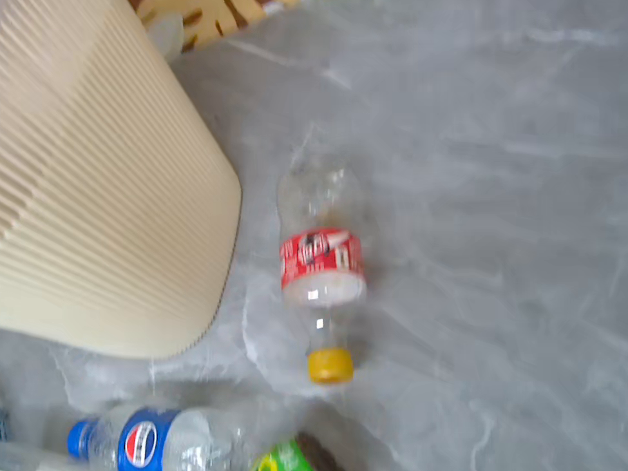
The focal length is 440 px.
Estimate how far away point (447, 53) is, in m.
0.39
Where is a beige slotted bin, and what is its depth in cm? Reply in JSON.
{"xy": [51, 212], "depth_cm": 22.5}
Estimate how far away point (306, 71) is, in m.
0.45
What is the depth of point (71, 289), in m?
0.26
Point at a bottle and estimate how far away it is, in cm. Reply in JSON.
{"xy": [317, 190], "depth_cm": 38.1}
